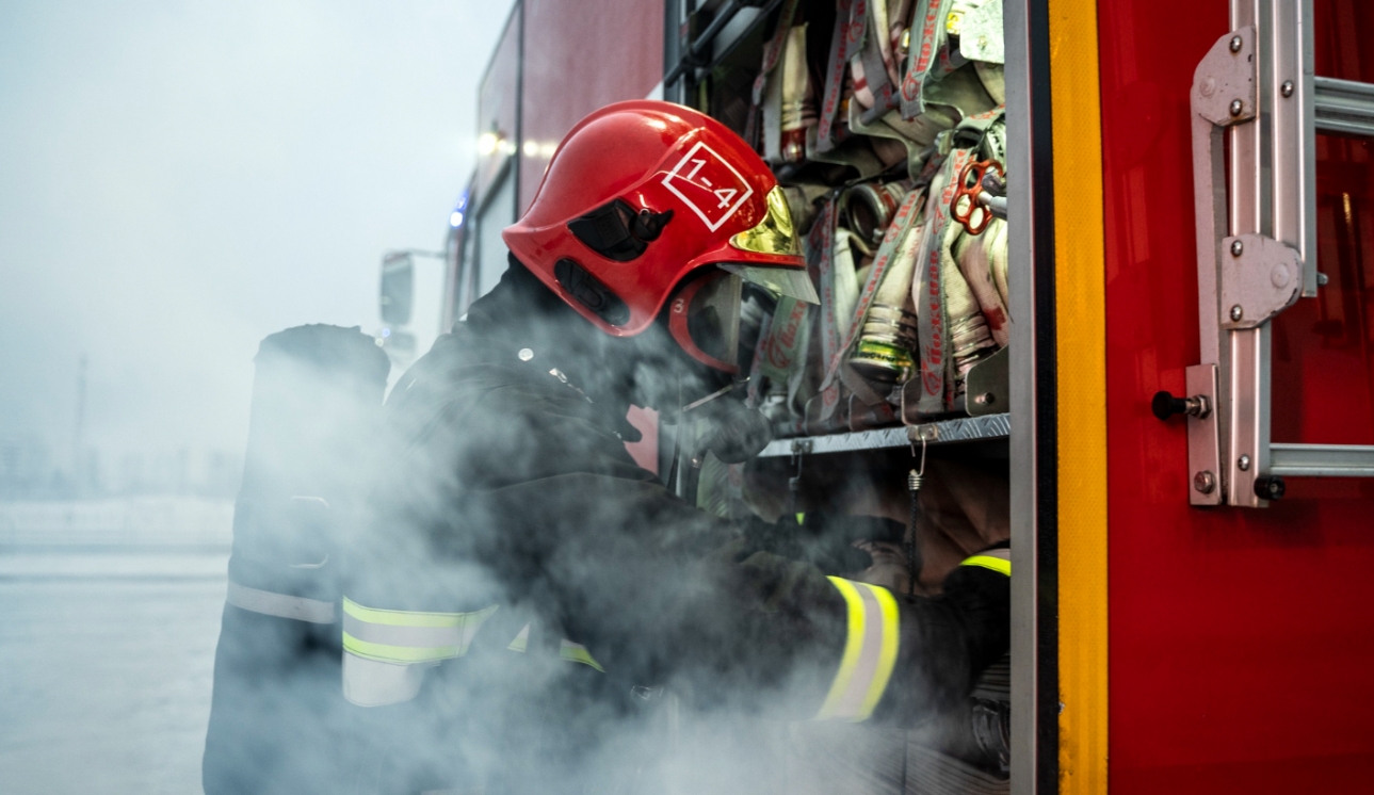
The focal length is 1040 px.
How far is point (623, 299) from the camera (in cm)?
119.8
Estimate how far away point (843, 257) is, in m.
1.456
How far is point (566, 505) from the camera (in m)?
0.888
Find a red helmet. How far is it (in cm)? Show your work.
Location: (659, 224)
Edge pixels: (540, 189), (804, 268)
Span in pixels = sqrt((804 - 540)**2 + (268 - 189)**2) = 276 px
Physical span ~ 31.9 cm
Distance from the camera = focal length * physical span / span in pixels = 1040 * 31.9 / 276 = 120.2 cm
